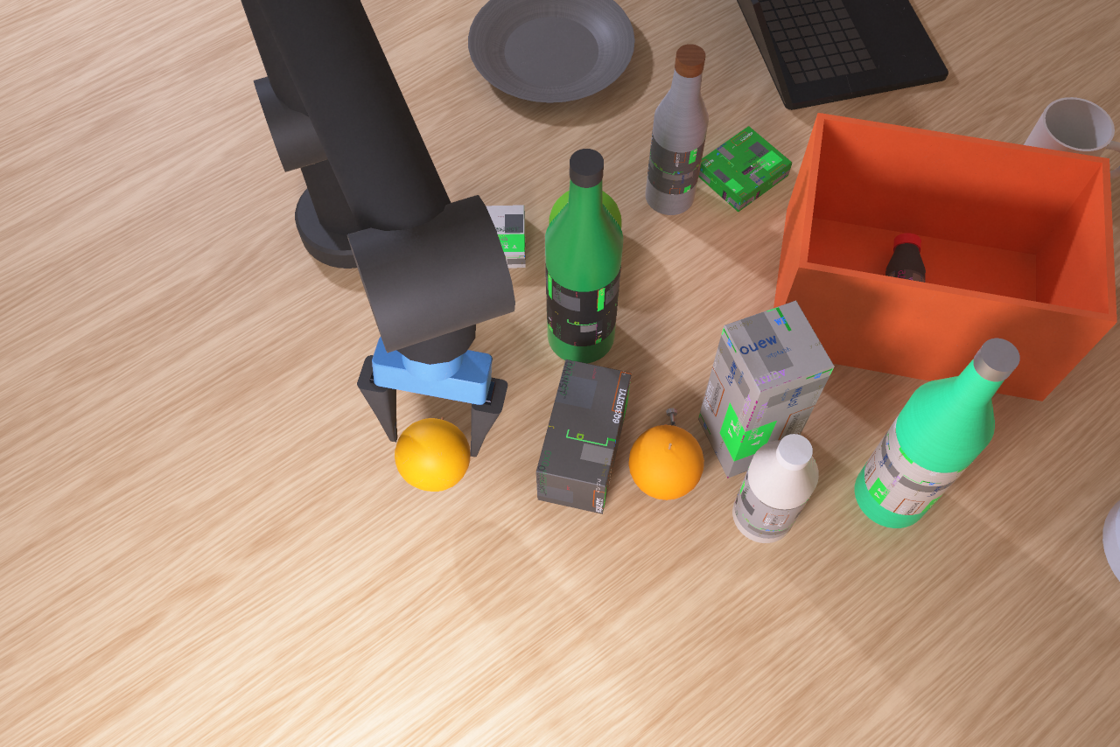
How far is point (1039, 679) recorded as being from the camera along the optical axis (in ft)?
3.224

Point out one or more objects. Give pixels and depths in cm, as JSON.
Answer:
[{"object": "box", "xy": [583, 436], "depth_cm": 101.5}, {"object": "bottle", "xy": [678, 136], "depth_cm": 111.3}]

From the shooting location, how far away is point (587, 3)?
1.380 m

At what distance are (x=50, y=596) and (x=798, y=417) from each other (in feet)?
2.492

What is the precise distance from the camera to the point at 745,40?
1.369 m

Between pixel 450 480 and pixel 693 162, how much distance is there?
0.459 meters

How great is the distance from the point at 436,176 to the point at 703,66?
1.303 feet

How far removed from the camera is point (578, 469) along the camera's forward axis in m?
0.999

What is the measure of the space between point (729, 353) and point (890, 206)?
0.373 meters

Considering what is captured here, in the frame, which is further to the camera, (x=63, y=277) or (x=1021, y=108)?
(x=1021, y=108)

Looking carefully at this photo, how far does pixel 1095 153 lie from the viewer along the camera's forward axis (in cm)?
117.4

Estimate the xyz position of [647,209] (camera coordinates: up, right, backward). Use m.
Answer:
(0.198, 0.105, -1.241)

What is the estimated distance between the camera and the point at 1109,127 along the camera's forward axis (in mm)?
1189

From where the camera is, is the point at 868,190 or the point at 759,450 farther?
the point at 868,190

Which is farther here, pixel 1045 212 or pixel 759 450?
pixel 1045 212

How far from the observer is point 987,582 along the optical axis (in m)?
1.027

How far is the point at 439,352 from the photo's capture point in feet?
2.675

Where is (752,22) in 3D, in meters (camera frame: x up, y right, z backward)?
(0.432, 0.237, -1.263)
